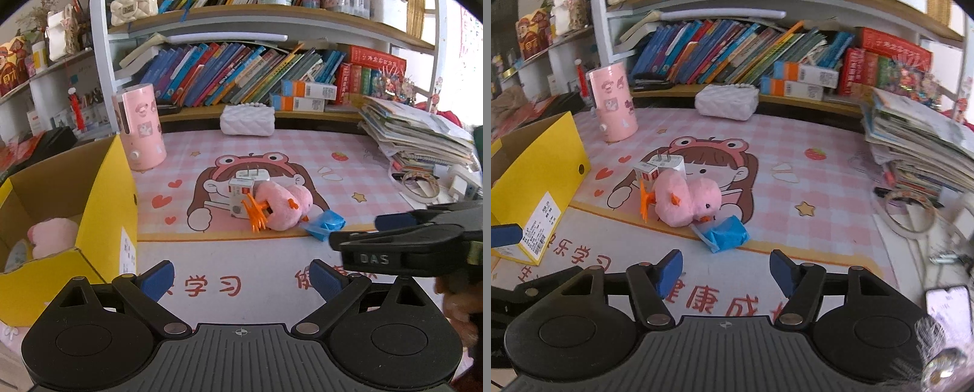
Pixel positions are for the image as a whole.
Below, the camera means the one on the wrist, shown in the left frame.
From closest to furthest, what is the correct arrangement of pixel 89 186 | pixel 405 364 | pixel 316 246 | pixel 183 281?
pixel 405 364 < pixel 183 281 < pixel 316 246 < pixel 89 186

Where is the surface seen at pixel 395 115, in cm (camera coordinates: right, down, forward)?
(29.1, -17.5, 33.1)

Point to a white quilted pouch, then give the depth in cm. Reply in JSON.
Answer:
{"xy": [248, 121], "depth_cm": 46.7}

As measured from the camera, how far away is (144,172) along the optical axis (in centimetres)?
40.3

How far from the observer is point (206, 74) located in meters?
0.530

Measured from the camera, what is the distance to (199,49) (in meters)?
0.482

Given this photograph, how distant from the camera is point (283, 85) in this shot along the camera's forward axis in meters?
0.502

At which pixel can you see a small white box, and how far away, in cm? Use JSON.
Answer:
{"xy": [241, 196], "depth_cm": 27.8}

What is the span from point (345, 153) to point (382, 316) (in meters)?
0.452

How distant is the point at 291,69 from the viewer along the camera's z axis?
1.682ft

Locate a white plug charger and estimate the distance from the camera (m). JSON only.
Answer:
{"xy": [250, 175], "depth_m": 0.295}

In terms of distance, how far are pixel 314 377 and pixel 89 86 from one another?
1.070 m

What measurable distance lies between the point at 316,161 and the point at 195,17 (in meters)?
0.495

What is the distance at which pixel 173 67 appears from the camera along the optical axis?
511 millimetres

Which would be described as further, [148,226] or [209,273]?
[148,226]

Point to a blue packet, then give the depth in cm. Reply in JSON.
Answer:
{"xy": [325, 225], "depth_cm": 25.6}

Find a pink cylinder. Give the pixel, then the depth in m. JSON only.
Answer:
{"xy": [140, 126], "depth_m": 0.355}

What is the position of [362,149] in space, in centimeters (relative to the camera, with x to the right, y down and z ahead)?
(28.0, -13.7, 46.3)

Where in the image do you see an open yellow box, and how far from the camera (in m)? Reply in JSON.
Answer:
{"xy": [100, 193], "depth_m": 0.179}

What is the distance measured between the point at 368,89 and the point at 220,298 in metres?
0.731

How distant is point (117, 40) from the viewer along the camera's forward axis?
432mm

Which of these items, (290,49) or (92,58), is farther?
(92,58)

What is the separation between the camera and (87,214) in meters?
0.146
